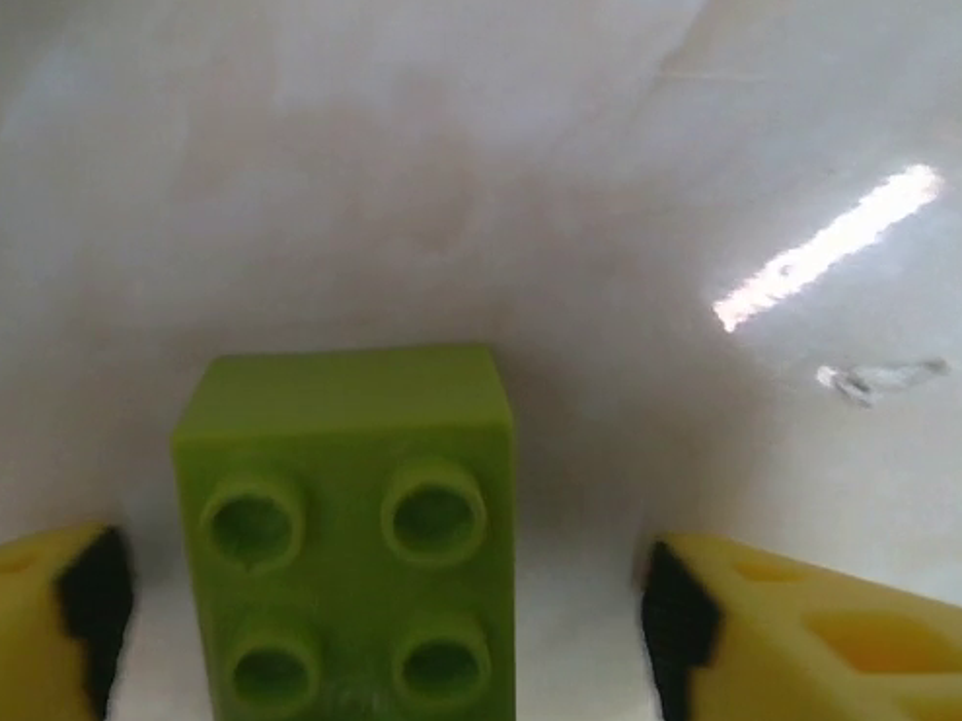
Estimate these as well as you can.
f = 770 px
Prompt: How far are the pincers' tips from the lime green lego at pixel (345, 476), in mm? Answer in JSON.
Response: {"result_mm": 29}

